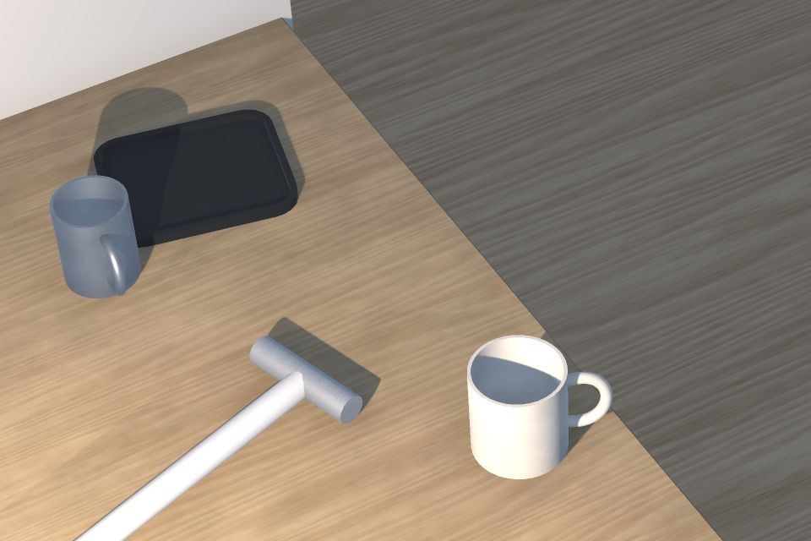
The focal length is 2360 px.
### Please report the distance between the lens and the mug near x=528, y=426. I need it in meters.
around 1.89 m

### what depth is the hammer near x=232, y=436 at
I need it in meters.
around 1.96 m

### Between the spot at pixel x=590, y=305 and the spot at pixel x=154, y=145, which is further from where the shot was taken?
the spot at pixel x=590, y=305

